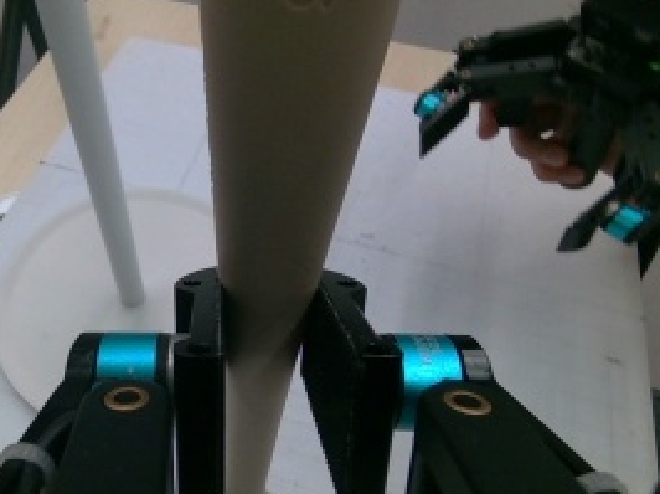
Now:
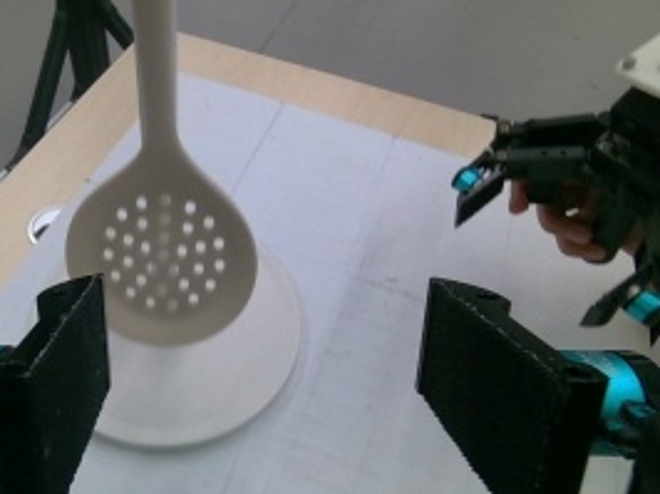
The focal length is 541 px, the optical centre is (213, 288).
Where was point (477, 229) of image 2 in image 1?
[452, 172]
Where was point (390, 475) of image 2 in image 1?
hidden
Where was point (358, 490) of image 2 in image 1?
hidden
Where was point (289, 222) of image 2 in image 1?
hidden
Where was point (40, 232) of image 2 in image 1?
out of view
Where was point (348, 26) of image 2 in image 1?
out of view
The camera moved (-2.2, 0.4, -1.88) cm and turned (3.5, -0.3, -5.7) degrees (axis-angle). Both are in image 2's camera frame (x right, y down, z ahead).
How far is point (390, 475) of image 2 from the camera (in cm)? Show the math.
Match in image 1: hidden, so can't triangulate
Depth ≈ 36.8 cm
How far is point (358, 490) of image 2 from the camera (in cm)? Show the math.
Match in image 1: hidden, so can't triangulate
Depth ≈ 36.1 cm
